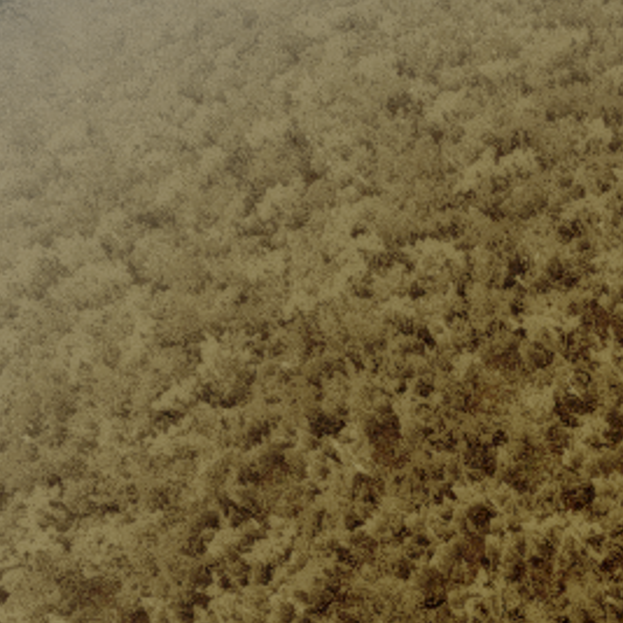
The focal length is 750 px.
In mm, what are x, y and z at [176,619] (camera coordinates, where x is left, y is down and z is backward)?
(1056, 2568, -7232)

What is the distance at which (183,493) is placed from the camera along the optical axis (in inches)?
307

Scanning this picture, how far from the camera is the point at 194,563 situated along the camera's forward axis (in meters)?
7.57

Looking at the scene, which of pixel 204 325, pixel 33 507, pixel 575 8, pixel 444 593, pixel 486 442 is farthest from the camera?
pixel 575 8

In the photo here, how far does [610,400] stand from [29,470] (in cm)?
636

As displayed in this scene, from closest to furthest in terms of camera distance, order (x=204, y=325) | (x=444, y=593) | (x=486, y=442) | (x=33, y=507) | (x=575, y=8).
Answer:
(x=444, y=593) < (x=486, y=442) < (x=33, y=507) < (x=204, y=325) < (x=575, y=8)

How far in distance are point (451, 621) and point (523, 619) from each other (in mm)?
727

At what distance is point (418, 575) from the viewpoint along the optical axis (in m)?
6.54

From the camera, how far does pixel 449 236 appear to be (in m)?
8.64

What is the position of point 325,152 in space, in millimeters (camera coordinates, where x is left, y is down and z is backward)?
(-240, -2346, -10874)

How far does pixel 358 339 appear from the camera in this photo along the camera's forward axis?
8.08 metres

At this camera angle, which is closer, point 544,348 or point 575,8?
point 544,348

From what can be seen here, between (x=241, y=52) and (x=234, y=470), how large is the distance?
918 cm

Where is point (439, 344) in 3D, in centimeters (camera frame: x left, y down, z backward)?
(-137, 32, -783)

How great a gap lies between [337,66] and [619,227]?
5.69 metres

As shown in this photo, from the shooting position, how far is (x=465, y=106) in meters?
9.96

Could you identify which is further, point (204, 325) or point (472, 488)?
point (204, 325)

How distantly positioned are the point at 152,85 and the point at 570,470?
33.9 feet

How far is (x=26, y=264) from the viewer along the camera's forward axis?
11714 millimetres

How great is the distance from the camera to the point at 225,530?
7502mm

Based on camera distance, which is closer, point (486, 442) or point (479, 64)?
point (486, 442)

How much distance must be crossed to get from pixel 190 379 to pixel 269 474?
4.80 feet

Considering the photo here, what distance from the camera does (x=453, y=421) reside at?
6766 millimetres
